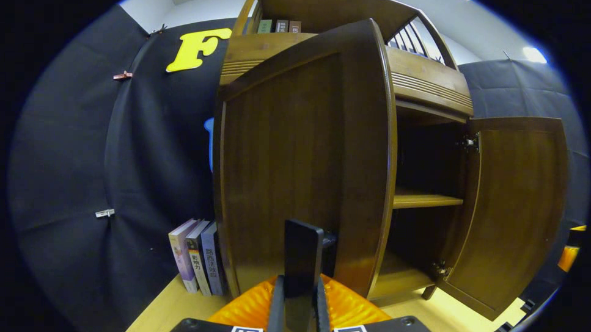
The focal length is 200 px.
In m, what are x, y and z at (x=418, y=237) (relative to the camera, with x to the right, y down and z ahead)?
(0.401, 0.249, 0.504)

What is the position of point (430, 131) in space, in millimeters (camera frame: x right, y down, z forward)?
(404, -132, 482)

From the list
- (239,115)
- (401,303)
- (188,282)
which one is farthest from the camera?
(188,282)

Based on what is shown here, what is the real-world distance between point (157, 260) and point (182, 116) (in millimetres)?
806

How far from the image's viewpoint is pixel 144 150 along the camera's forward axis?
675 millimetres

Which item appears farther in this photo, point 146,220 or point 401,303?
point 146,220

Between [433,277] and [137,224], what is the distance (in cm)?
119.4

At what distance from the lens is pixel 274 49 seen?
311 millimetres

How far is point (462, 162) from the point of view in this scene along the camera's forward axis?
342mm

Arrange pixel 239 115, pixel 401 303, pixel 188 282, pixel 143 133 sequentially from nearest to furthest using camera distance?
pixel 239 115 → pixel 401 303 → pixel 188 282 → pixel 143 133

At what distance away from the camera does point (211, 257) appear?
0.46 metres

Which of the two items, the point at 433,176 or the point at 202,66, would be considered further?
the point at 202,66

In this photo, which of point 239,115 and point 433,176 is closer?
point 239,115

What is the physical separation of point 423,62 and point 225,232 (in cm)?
59.1

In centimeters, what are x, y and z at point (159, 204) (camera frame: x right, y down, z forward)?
(-61.2, 17.3, 70.6)

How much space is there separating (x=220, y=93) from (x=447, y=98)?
466 millimetres

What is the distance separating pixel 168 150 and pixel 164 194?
221mm

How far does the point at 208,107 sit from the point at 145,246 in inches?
31.97

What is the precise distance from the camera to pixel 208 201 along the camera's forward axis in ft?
2.46

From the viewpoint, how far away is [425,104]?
0.32 meters

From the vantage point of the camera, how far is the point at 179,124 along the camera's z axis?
0.71 m

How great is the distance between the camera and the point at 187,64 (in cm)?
69.7

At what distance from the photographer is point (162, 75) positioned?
2.193 ft
